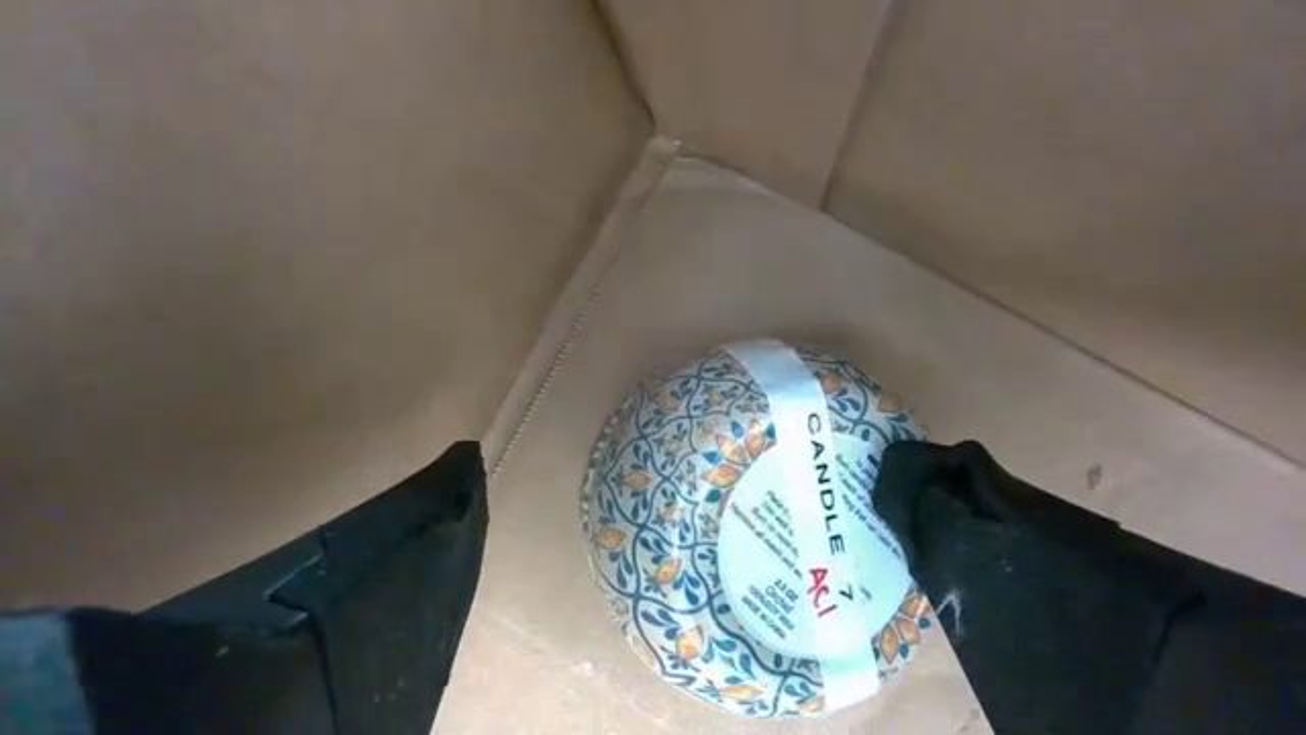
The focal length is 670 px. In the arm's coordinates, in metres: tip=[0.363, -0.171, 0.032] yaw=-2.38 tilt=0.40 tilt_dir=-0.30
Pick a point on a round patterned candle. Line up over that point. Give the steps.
Round patterned candle: pixel (756, 519)
Where the gripper would land: (710, 480)
Offset right in the picture ≈ 0.007 m
Offset up in the picture ≈ -0.005 m
Picture right, in the arm's axes = (cos(yaw), sin(yaw)) = (cos(-2.38), sin(-2.38)) = (-0.724, -0.690)
Picture up, in the arm's axes = (-sin(yaw), cos(yaw)) = (0.690, -0.724)
Move = offset right × picture right + offset up × picture up = 0.007 × (-0.724, -0.690) + (-0.005) × (0.690, -0.724) = (-0.009, -0.001) m
New position = tip + move = (0.363, -0.171) + (-0.009, -0.001) = (0.354, -0.172) m
Distance to move = √((-0.009)² + (-0.001)²) = 0.009 m
Lined up before the move (within 0.02 m)? 0.009 < 0.02, so yes
